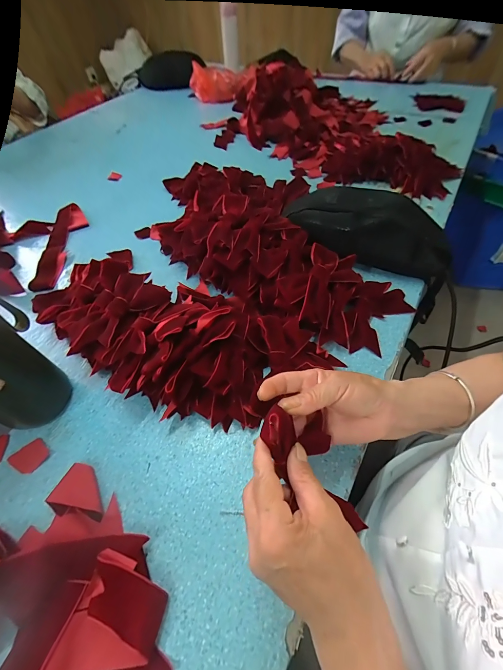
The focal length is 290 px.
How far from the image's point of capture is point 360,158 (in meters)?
0.631

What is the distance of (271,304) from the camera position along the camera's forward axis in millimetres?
395

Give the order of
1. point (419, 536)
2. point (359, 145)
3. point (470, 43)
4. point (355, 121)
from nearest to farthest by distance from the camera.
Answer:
point (419, 536), point (359, 145), point (355, 121), point (470, 43)

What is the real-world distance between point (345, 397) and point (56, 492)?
12.00 inches

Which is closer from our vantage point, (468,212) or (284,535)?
(284,535)

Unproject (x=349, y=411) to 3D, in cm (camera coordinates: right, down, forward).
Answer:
(8.9, 6.9, 26.2)

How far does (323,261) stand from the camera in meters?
0.401

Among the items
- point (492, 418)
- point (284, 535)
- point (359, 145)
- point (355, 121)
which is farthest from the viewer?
point (355, 121)

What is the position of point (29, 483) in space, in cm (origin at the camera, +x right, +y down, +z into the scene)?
(-24.1, 16.1, 31.5)

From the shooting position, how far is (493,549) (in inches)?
6.91

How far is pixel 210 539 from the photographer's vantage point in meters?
0.277

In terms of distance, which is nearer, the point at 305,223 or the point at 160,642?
the point at 160,642

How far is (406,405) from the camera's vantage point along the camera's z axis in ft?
0.886

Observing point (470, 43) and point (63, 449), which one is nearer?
point (63, 449)

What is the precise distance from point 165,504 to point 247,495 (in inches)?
4.80

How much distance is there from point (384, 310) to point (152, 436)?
35.3 cm

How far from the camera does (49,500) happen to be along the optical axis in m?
0.296

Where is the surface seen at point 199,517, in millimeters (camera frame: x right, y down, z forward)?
(-52, 182, 289)

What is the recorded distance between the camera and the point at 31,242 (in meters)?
0.574

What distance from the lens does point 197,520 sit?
11.32 inches

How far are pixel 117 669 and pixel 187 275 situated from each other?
44.9cm

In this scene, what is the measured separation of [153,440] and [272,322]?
0.199 m

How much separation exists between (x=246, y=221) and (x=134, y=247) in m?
0.232
